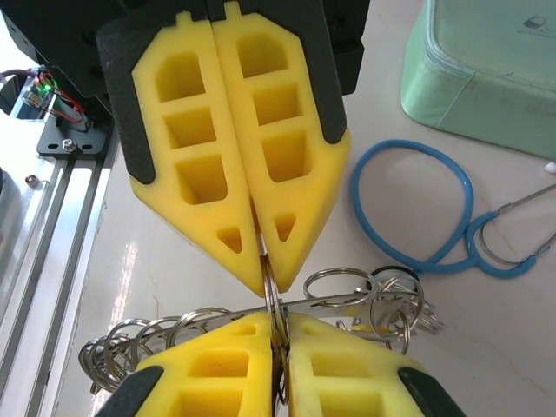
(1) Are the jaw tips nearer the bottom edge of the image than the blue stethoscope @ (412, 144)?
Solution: yes
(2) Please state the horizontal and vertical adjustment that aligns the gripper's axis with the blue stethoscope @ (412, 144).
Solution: right: 0.156 m and down: 0.041 m
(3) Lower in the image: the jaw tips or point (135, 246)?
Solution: the jaw tips
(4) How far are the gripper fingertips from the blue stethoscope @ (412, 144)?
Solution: 0.363 m
